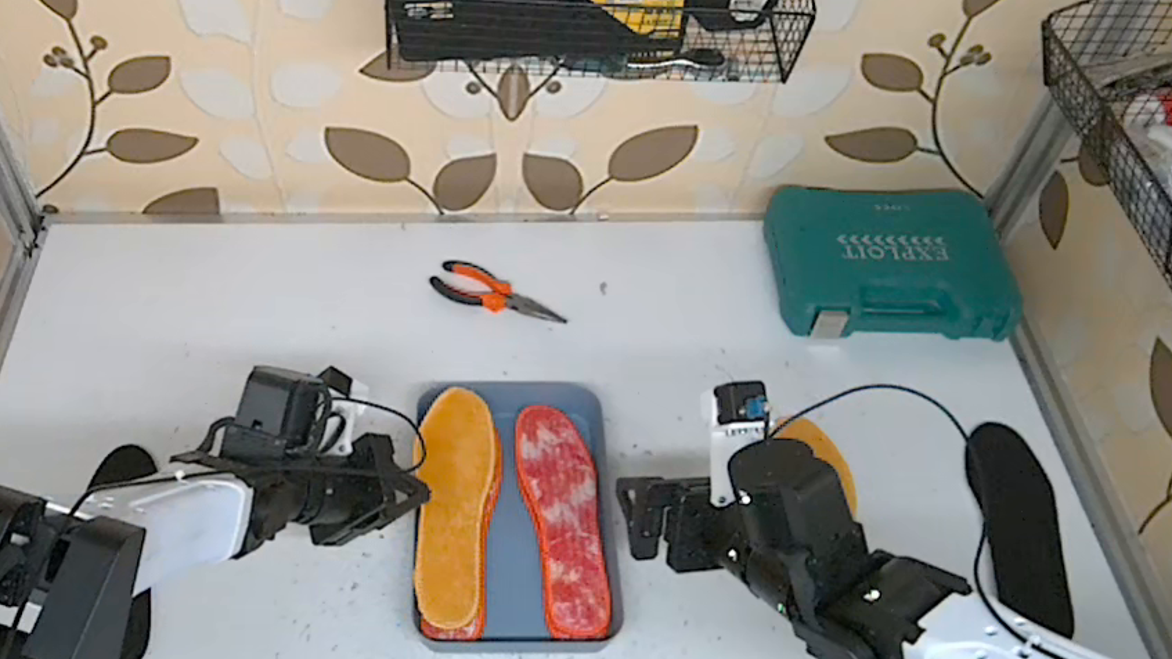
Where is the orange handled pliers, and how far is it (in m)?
(494, 295), 1.144 m
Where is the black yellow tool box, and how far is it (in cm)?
(444, 7), 84.0 cm
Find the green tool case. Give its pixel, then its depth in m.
(843, 259), 1.134 m
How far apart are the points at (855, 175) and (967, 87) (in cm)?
15.0
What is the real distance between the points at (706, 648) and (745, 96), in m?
0.597
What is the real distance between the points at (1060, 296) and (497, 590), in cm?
74.8
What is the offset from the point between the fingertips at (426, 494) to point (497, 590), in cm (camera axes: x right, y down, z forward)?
6.5, 9.1, 1.0
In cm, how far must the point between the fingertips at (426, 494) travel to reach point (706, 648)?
28.3
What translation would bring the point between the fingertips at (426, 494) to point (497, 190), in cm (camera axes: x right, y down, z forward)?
8.0, -31.9, 30.3
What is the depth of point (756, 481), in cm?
65.8
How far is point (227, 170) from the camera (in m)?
1.213
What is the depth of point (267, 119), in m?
1.149
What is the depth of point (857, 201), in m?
1.181
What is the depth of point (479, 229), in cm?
124.8
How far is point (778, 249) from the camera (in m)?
1.157
